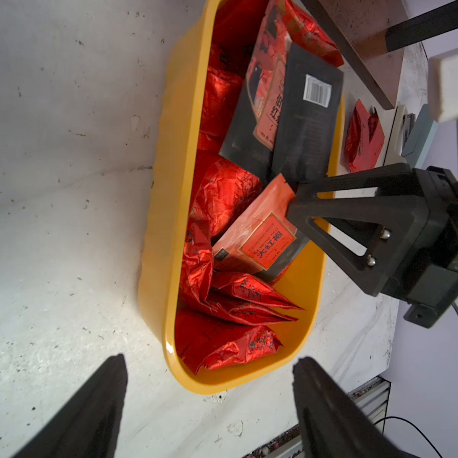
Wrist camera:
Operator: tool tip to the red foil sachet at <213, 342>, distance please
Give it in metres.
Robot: 0.075
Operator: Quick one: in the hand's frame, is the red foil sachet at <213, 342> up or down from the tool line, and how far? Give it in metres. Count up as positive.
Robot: -0.051
